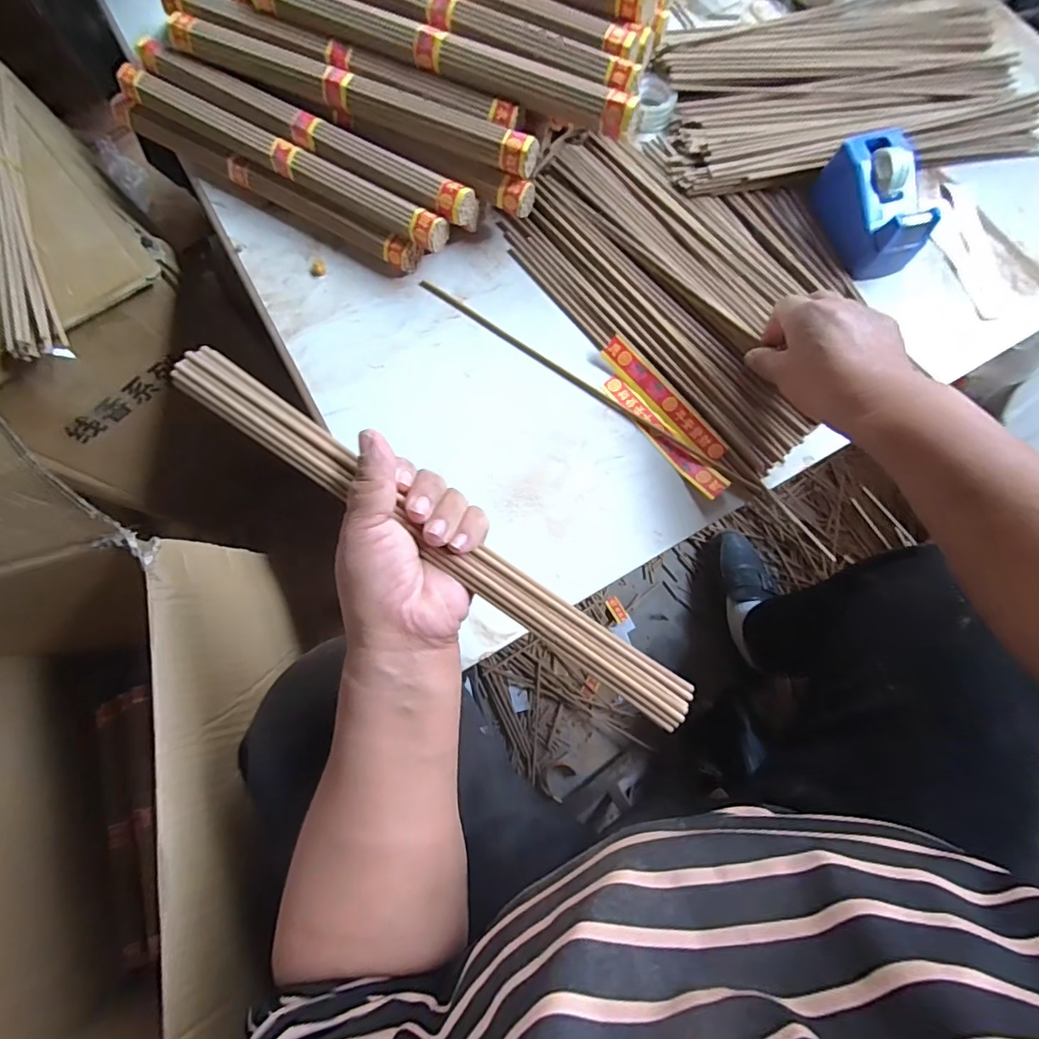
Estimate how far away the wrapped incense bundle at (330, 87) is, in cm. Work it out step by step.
Endpoints: (168, 30), (536, 162)
Real size ~ 31.0 cm
Size in pixels = sqrt((536 - 168)**2 + (162 - 30)**2) = 391 px
Focal length ~ 510 px
Distance = focal length * real size / size in pixels = 510 * 31.0 / 391 = 40.4 cm
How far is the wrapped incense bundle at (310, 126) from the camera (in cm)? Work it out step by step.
Endpoints: (140, 45), (477, 216)
Real size ~ 30.7 cm
Size in pixels = sqrt((477 - 140)**2 + (216 - 45)**2) = 378 px
Distance = focal length * real size / size in pixels = 510 * 30.7 / 378 = 41.4 cm
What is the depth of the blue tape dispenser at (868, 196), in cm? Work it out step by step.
Endpoints: (845, 140), (903, 269)
Real size ~ 11.6 cm
Size in pixels = sqrt((903 - 845)**2 + (269 - 140)**2) = 141 px
Distance = focal length * real size / size in pixels = 510 * 11.6 / 141 = 42.0 cm
